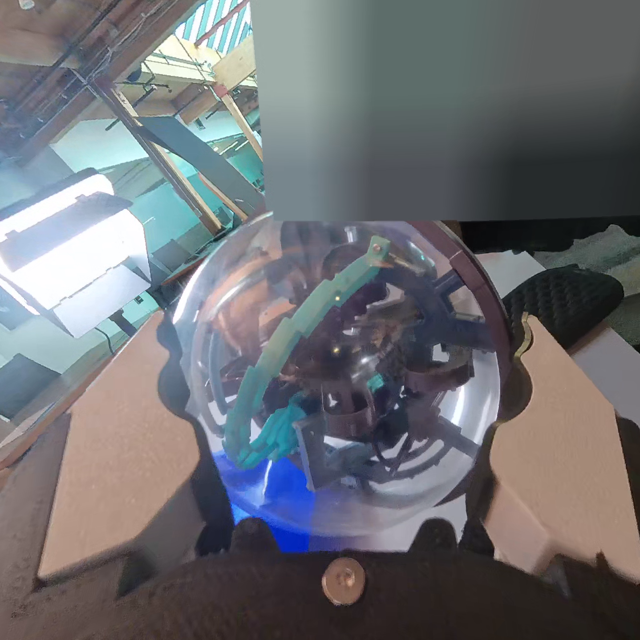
Which is at less depth: the long teal ramp seen at (296,332) or the spot at (77,284)? Answer: long teal ramp seen at (296,332)
depth of the spot at (631,637)
I need it in centimetres. Just the number. Answer: 4.3
is the spot at (383,330) further away than 6 cm from cam
True or false? Answer: true
please estimate depth for the bright panel light seen at (58,251)
I need it in centimetres. Just the number. Answer: 52.5
Please tell me the depth of the spot at (252,240) as seen from the camera. I need it in centimetres. Just the number. Answer: 13.0
